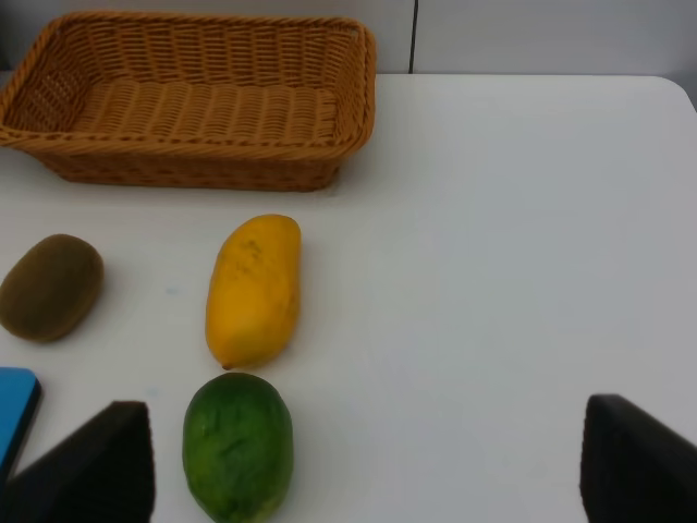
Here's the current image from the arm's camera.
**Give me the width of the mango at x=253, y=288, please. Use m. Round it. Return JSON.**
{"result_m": 0.06}

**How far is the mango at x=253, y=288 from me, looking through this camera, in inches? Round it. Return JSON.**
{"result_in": 16}

